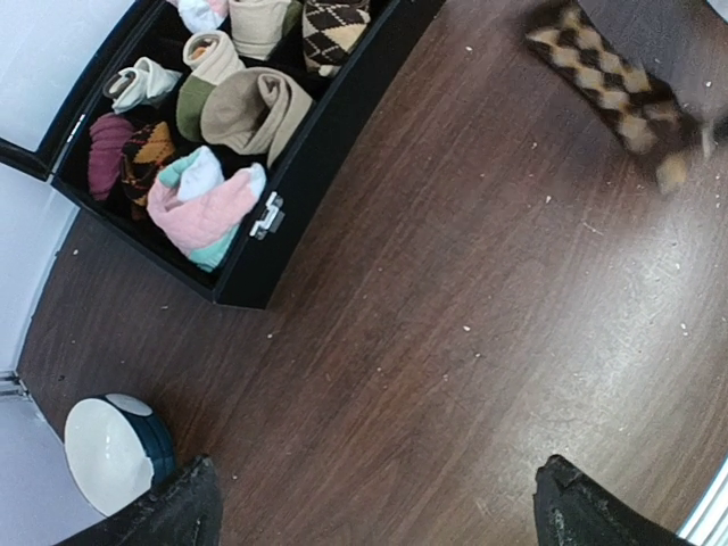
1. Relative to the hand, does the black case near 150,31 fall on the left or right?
Left.
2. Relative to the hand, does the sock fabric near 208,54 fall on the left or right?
Left.
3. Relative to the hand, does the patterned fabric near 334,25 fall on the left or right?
Left.
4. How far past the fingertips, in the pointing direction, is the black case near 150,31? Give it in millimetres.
~292mm.
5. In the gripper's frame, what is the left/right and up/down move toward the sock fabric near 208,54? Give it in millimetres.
Left by 130mm, then up by 149mm.
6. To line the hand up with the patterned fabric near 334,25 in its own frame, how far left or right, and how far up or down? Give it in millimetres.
Left by 32mm, then up by 163mm.
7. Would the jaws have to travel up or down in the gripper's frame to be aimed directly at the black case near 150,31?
Up.
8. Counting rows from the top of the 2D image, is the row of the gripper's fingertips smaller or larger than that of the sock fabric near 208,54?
Larger.
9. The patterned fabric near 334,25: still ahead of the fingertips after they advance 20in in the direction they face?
No.
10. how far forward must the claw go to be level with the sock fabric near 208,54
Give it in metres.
~0.226m.
